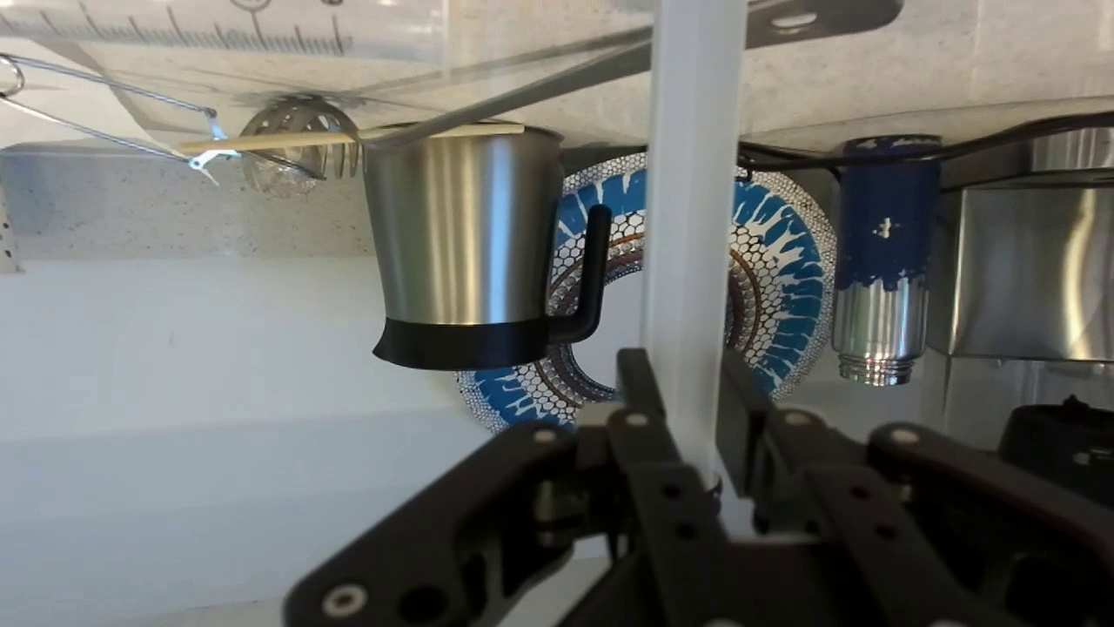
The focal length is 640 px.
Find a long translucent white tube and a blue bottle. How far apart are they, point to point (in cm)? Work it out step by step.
Long translucent white tube: pixel (697, 174), depth ≈ 15.9 cm
Blue bottle: pixel (888, 227), depth ≈ 50.0 cm
Difference in the image plane ≈ 22.4 cm
Depth difference = 50.0 − 15.9 = 34.1 cm
Distance = √(difference in the image plane² + depth difference²) = √(22.4² + 34.1²) = 40.8 cm
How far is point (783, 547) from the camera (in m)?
0.09
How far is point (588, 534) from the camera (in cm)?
12.4
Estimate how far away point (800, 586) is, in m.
0.09
